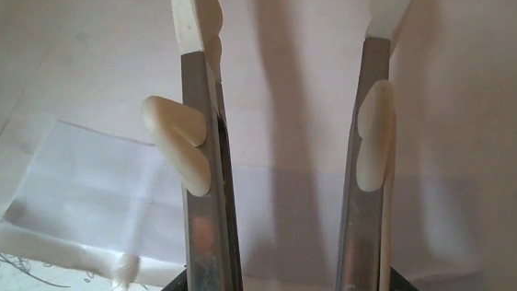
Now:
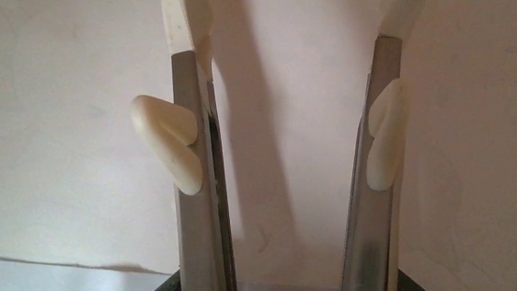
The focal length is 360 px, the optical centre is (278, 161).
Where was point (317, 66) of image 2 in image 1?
[325, 29]
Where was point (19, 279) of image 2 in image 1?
[105, 172]
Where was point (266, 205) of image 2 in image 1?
[284, 127]
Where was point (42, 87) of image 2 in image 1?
[126, 38]
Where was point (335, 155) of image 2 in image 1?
[336, 93]
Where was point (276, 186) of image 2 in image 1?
[292, 114]
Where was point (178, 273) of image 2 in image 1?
on the gripper
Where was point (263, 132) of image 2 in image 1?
[284, 75]
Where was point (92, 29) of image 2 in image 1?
out of view
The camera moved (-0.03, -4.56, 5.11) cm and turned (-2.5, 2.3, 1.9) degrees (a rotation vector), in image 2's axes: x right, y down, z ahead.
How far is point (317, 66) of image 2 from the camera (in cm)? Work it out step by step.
In image 1: (325, 29)
Lens distortion: small
Without the rotation = (325, 29) rotated by (2.5, -2.3, -1.9) degrees = (306, 10)
Parallax in y = 10 − 66 = -56 px
Pixels from centre = 10 − 161 = -151 px
Depth = (focal length × move down − pixels from centre × move ahead) / parallax = (360 × (-4.56) − (-151) × 5.11) / (-56) = (-1641.6 − (-771.61)) / (-56) = -869.99 / (-56) = 15.5 cm
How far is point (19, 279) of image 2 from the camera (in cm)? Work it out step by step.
In image 1: (105, 172)
Lens distortion: small
Without the rotation = (105, 172) rotated by (2.5, -2.3, -1.9) degrees = (87, 162)
Parallax in y = 162 − 279 = -117 px
Pixels from centre = 162 − 161 = 1 px
Depth = (focal length × move down − pixels from centre × move ahead) / parallax = (360 × (-4.56) − 1 × 5.11) / (-117) = (-1641.6 − 5.11) / (-117) = -1646.71 / (-117) = 14.1 cm
